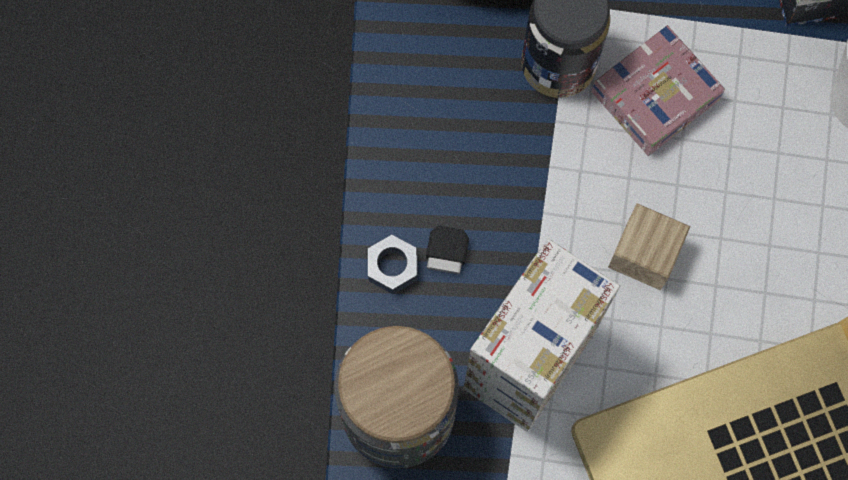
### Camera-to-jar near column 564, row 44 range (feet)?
4.0 feet from the camera.

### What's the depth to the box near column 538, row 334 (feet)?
Maybe 3.6 feet.

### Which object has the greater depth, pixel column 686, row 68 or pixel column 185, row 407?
Pixel column 185, row 407, I'd say.

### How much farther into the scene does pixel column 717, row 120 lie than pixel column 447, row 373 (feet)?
It's 0.6 feet deeper.

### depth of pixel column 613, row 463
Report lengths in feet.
Its depth is about 4.1 feet.

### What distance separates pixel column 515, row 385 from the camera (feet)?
I'd say 3.7 feet.

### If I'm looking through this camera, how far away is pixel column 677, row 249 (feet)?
Maybe 4.1 feet.

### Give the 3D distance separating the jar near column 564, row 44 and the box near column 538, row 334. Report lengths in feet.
I'd say 0.8 feet.

